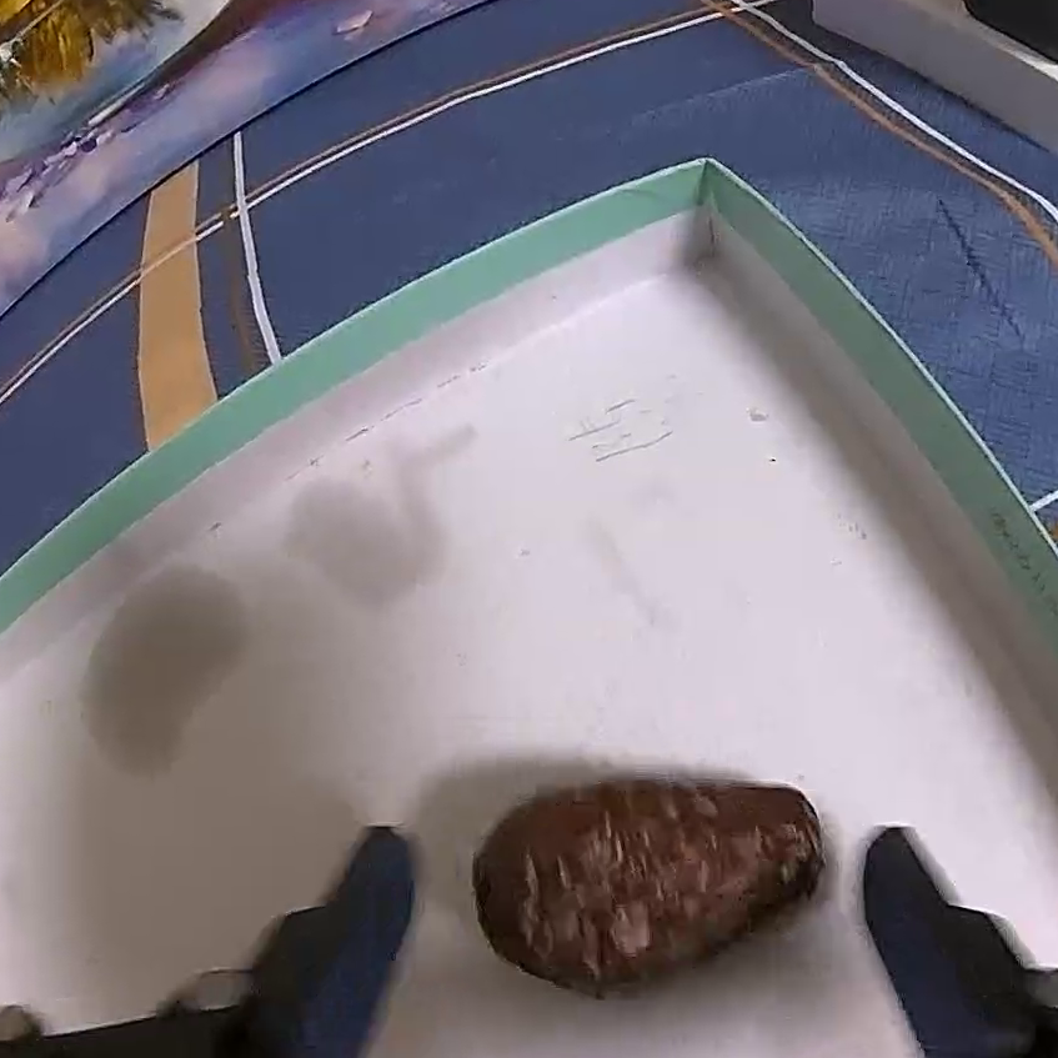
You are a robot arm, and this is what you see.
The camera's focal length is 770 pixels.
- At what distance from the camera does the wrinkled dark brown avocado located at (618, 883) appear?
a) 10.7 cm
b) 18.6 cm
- a)
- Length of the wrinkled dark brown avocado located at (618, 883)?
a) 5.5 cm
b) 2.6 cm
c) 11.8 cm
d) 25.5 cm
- a)
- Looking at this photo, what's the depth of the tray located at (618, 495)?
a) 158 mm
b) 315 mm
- a)
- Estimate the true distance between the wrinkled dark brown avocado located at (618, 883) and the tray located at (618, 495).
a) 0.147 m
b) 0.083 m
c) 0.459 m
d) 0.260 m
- b)
